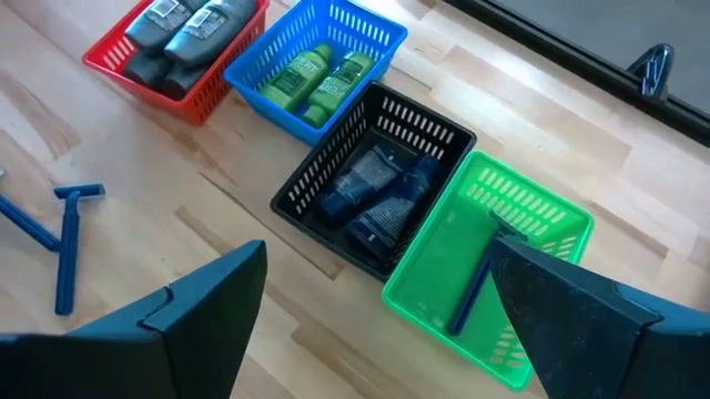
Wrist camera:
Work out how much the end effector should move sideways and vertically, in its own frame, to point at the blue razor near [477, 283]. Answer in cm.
right 9.7 cm, down 12.5 cm

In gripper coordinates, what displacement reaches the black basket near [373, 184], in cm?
right 0.7 cm, down 4.9 cm, forward 22.1 cm

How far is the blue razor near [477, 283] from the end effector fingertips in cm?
23.5 cm

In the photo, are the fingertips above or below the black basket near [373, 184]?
below

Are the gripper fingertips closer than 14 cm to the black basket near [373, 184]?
no

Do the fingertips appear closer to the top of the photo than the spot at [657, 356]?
yes

